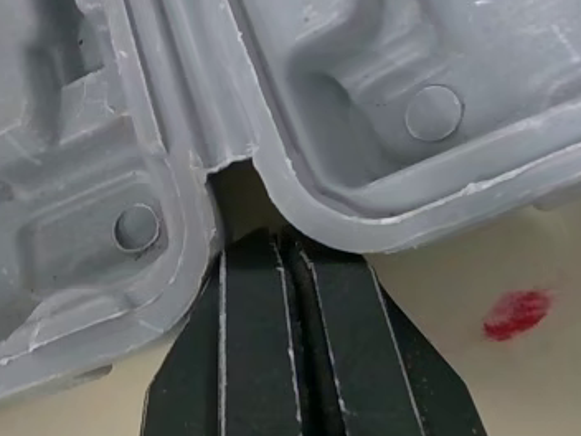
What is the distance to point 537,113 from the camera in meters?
0.089

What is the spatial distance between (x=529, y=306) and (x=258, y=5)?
6.0cm

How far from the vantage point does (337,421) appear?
0.061 meters

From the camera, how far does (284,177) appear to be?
0.086 metres

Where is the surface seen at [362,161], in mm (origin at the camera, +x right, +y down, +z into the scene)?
(10, -8, 93)

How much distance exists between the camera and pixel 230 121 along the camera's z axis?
92 mm

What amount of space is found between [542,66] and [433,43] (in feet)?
0.050

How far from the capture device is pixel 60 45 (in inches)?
4.34

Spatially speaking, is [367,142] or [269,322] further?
[367,142]

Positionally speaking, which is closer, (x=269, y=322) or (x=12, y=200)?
(x=269, y=322)

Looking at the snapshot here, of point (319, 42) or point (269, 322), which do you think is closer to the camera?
point (269, 322)

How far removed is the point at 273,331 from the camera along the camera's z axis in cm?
7.0

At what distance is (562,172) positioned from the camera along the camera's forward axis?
0.258ft

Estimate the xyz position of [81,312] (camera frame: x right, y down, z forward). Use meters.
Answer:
(-0.028, 0.012, 0.083)

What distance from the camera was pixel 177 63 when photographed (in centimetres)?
9.7

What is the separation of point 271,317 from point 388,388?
0.015 metres

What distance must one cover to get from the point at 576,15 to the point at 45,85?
84 mm

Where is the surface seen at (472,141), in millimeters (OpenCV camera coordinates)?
(23, -10, 86)

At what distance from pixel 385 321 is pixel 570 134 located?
0.033 metres

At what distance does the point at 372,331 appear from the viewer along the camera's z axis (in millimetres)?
70

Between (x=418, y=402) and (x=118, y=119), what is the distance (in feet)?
0.214
